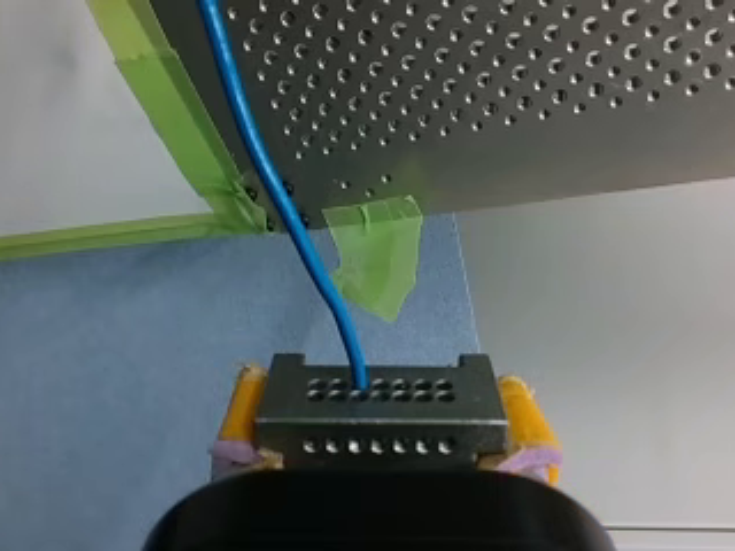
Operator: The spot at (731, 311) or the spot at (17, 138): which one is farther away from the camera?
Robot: the spot at (731, 311)
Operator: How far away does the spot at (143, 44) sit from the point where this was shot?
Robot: 16.8 inches
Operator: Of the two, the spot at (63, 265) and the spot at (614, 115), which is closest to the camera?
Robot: the spot at (614, 115)
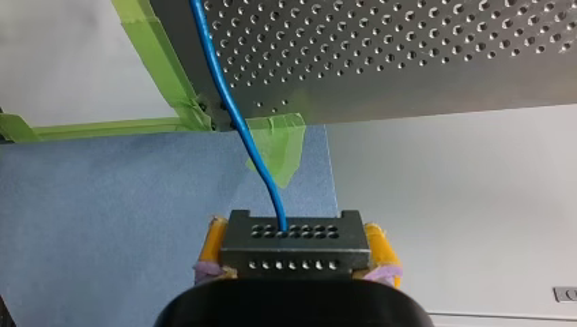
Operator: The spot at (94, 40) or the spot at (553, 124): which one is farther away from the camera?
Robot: the spot at (553, 124)
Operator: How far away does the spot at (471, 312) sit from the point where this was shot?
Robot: 29.4 inches
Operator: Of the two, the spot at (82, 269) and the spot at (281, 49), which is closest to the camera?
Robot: the spot at (281, 49)
